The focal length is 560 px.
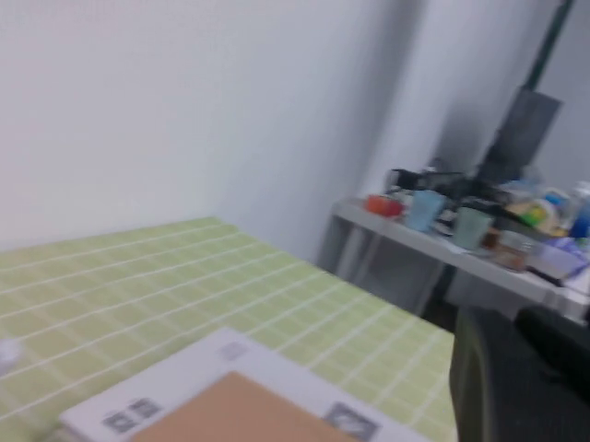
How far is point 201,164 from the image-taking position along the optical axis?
0.873m

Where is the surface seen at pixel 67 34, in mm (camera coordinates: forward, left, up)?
(596, 234, 206)

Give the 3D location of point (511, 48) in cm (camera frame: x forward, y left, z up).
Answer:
(209.6, -82.5, 67.2)

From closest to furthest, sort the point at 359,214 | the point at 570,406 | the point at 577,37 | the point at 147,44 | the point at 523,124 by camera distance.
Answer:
the point at 570,406 → the point at 147,44 → the point at 359,214 → the point at 523,124 → the point at 577,37

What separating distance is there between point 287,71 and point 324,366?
561mm

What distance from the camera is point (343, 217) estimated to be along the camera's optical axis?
139.7 centimetres

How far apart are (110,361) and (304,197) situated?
0.757 m

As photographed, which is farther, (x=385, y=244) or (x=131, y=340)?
(x=385, y=244)

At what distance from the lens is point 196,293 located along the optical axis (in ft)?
2.207

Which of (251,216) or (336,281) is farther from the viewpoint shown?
(251,216)

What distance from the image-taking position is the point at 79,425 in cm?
41.1

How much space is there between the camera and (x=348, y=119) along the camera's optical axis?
123.8 cm

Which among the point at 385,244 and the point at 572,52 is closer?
the point at 385,244

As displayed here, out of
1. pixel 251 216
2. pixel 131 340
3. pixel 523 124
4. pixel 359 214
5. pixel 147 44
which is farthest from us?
pixel 523 124

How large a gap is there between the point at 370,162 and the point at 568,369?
4.521ft

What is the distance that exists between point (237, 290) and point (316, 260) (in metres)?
0.714

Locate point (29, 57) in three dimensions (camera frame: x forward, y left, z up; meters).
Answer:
(0.572, 0.263, 0.174)

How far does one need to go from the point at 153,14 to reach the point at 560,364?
0.682 metres

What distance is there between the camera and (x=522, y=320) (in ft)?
0.351

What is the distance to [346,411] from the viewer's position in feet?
1.681

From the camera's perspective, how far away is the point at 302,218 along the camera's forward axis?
125.0 centimetres

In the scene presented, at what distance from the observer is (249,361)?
1.789ft

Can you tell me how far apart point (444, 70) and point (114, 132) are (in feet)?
3.853
